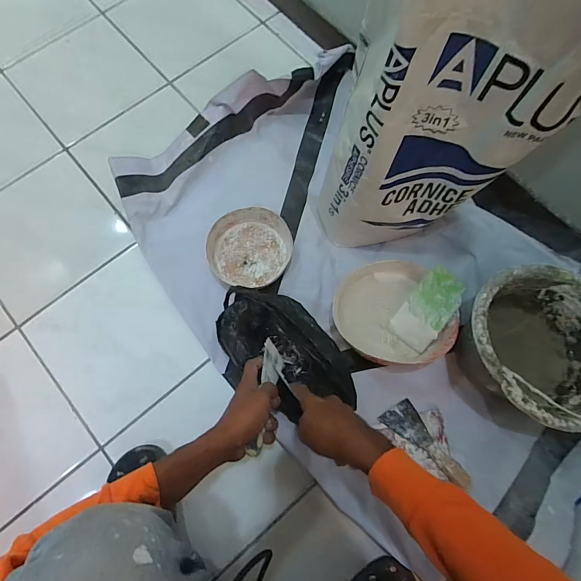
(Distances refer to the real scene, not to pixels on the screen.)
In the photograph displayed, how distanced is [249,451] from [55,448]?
411mm

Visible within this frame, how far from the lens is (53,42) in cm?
87.8

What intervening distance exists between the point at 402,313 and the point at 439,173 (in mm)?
258

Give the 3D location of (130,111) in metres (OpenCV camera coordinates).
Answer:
(-0.390, -0.430, 0.852)

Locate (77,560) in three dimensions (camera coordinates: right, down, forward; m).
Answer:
(-0.127, 0.162, 0.191)

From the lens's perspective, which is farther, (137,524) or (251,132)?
(251,132)

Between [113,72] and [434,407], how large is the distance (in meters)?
1.058

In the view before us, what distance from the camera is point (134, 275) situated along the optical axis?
0.698 metres

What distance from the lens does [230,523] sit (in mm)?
590

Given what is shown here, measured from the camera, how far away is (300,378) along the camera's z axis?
2.185ft

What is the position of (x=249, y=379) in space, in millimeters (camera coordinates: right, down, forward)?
(-62, 133, 514)

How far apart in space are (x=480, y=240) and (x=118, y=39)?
99.1cm

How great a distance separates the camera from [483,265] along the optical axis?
0.749 m

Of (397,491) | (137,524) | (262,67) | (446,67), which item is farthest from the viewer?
(262,67)

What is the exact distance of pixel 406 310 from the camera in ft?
2.285

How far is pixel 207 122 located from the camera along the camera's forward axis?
0.793m

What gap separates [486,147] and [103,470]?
0.783 m

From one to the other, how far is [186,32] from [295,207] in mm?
589

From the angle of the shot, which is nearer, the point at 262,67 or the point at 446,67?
the point at 446,67

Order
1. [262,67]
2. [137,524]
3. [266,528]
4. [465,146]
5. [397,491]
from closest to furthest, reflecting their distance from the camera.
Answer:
[137,524] → [397,491] → [465,146] → [266,528] → [262,67]

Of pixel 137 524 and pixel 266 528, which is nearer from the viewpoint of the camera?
pixel 137 524

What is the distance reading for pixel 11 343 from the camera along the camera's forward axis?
64.3cm

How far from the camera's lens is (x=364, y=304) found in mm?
708
